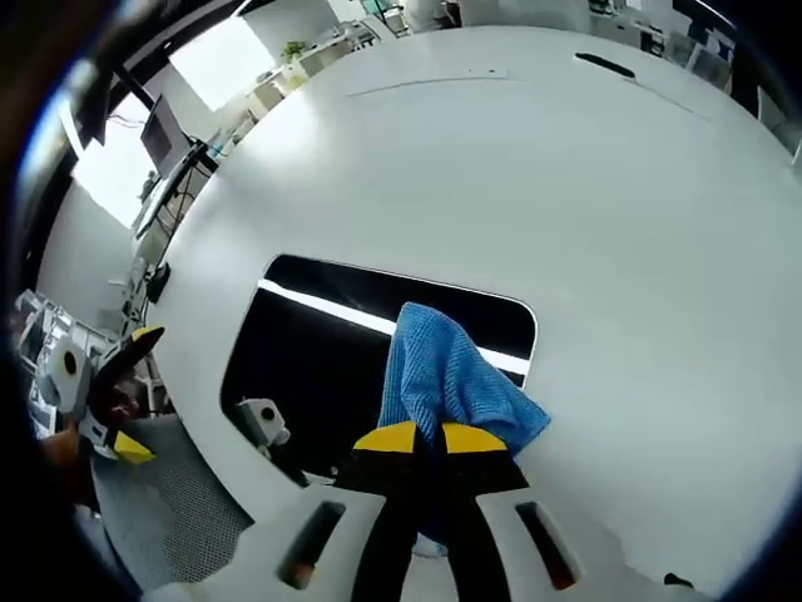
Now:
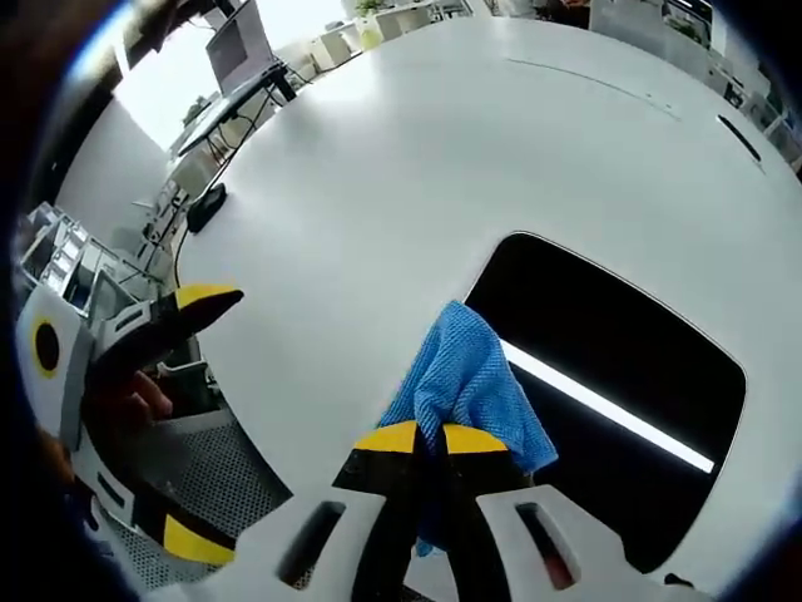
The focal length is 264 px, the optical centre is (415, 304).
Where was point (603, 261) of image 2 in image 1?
[329, 251]
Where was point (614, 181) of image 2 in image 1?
[368, 176]
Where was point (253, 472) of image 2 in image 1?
[184, 445]
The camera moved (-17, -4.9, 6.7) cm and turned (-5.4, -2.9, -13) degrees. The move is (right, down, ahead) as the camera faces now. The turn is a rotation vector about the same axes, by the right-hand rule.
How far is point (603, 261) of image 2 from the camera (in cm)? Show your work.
Match in image 1: (329, 251)
Lens distortion: too large to triangulate
Estimated depth ≈ 13.9 cm
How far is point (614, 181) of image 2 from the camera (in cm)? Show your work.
Match in image 1: (368, 176)
Lens distortion: too large to triangulate
Estimated depth ≈ 15.6 cm
